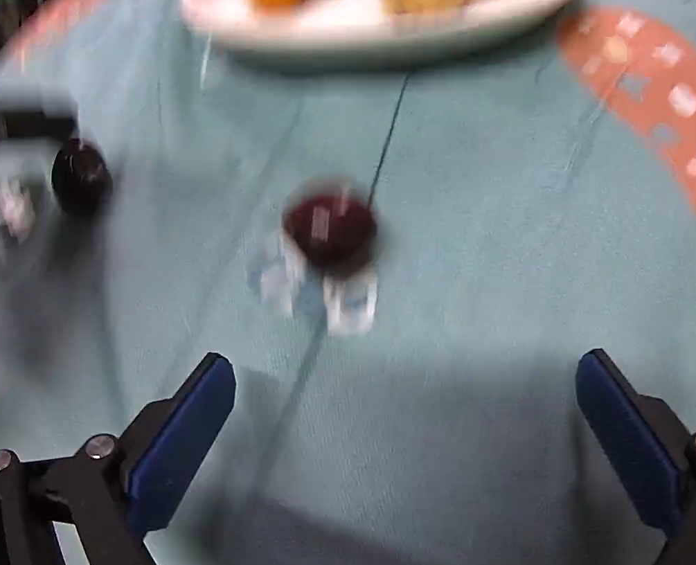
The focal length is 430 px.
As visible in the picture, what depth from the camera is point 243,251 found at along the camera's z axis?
0.154 metres

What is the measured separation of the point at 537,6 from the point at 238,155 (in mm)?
144

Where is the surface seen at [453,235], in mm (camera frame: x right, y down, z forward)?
(35, -16, 140)

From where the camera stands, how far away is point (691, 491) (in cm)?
5.2

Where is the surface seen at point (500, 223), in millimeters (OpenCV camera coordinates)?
(52, -20, 138)

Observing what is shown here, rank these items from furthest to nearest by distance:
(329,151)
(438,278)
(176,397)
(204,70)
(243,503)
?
(204,70)
(329,151)
(438,278)
(243,503)
(176,397)

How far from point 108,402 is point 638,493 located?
165 mm

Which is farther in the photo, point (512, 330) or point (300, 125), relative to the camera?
point (300, 125)

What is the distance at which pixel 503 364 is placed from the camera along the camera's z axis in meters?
0.120

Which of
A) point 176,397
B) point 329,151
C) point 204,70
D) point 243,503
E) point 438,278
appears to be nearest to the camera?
point 176,397

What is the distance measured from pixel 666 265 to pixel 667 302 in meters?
0.014

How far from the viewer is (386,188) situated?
153mm

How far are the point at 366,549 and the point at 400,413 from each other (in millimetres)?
43

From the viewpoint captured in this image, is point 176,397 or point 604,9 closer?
point 176,397

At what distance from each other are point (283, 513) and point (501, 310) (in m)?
0.092

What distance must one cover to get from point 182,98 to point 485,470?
217 millimetres

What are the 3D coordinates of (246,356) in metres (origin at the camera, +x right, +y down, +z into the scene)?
(-0.034, 0.024, 0.137)

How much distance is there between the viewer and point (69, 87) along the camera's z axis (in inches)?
9.52

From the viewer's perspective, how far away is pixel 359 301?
0.453 ft

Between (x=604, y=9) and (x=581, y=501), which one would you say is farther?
(x=604, y=9)

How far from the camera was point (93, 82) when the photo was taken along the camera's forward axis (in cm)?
23.6

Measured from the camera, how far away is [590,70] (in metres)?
0.156

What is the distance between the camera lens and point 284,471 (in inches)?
4.65
